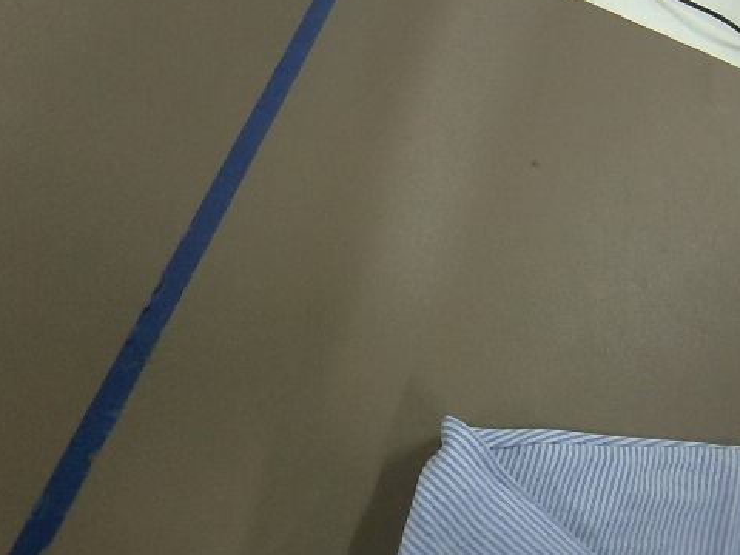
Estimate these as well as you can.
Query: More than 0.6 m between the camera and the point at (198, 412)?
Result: No
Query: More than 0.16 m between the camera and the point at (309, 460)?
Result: Yes
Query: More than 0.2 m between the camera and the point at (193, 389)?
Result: Yes
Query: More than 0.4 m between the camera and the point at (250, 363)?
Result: No
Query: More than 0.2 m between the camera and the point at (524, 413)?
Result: Yes
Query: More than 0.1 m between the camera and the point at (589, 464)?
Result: Yes
